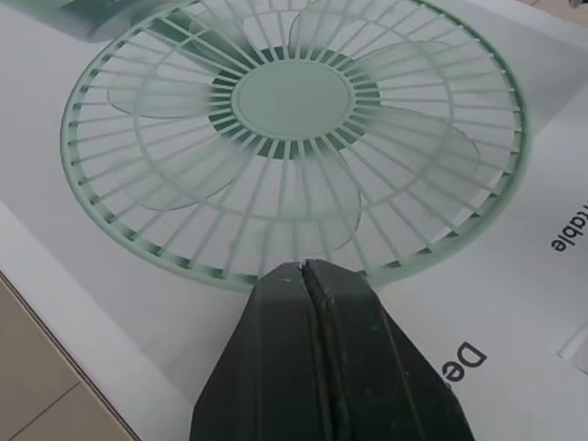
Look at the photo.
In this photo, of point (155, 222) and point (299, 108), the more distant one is point (299, 108).
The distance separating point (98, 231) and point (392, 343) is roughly 2.6 in.
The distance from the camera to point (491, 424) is 3.4 in.
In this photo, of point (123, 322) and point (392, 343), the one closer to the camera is point (392, 343).
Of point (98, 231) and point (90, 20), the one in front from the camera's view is point (98, 231).
